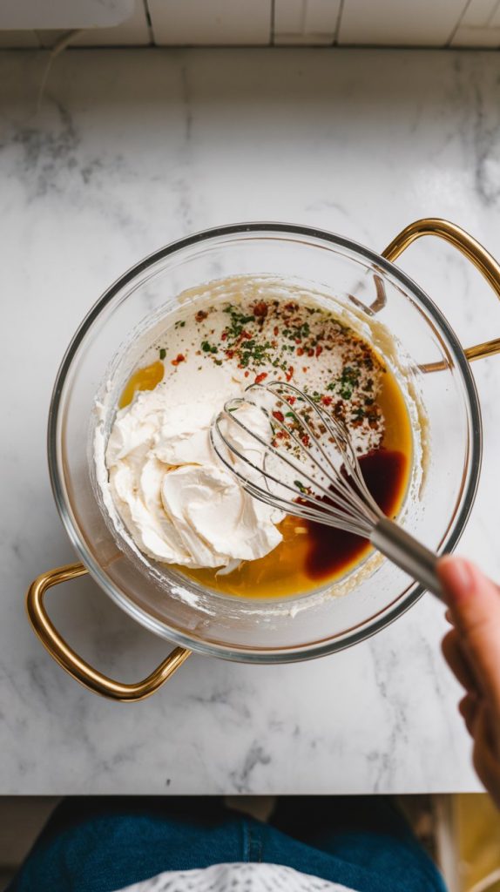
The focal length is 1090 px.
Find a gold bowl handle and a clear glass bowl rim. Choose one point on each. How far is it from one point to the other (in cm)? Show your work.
Gold bowl handle: pixel (76, 660), depth ≈ 59.6 cm
Clear glass bowl rim: pixel (93, 564), depth ≈ 60.1 cm
Offset in the image plane ≈ 5.3 cm
Depth offset = 60.1 - 59.6 = 0.5 cm
Total distance = √(offset in the image plane² + depth offset²) = √(5.3² + 0.5²) = 5.3 cm
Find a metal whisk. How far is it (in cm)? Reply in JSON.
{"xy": [310, 470], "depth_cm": 65.4}
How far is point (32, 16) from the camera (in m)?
0.647
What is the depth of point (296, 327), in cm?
66.9
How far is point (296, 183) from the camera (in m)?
0.692
